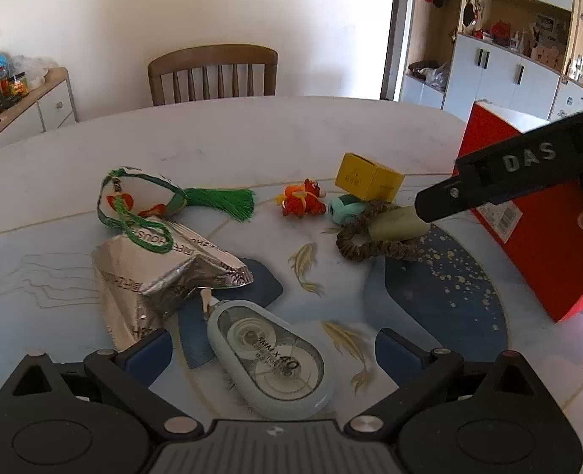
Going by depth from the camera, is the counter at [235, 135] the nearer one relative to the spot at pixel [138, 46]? yes
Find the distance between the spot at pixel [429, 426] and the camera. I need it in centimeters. ~5.2 centimeters
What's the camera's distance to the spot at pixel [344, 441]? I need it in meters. ~0.051 meters
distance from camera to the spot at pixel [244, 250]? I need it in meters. ~0.239 meters
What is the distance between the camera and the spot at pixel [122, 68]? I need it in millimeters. ~914 millimeters
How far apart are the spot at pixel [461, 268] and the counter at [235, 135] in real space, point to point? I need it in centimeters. ~31.2 centimeters
